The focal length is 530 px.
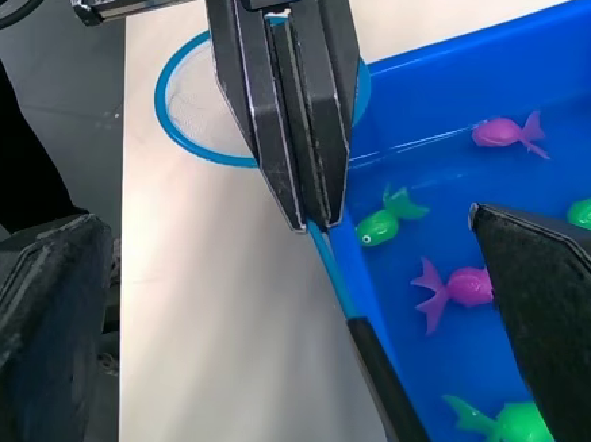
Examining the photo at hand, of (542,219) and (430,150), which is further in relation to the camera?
(430,150)

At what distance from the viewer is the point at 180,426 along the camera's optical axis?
0.269 meters

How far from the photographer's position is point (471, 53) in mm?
269

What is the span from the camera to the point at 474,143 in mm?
294

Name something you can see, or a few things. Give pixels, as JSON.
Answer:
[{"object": "net", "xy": [204, 104]}]

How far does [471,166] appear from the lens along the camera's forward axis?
0.940 feet

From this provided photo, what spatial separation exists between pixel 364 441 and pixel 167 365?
0.111m

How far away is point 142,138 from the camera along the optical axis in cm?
38.3

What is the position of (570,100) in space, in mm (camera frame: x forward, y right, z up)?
(291, 148, 65)

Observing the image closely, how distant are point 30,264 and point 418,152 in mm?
256

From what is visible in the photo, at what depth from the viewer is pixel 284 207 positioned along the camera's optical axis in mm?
129

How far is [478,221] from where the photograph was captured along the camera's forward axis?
4.01 inches

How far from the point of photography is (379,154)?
30.0 cm

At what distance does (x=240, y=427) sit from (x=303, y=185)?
0.173 meters

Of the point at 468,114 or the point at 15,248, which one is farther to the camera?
the point at 468,114

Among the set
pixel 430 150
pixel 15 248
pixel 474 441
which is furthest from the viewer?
pixel 430 150

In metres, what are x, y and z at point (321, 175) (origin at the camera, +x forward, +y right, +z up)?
(0.129, 0.006, 0.011)
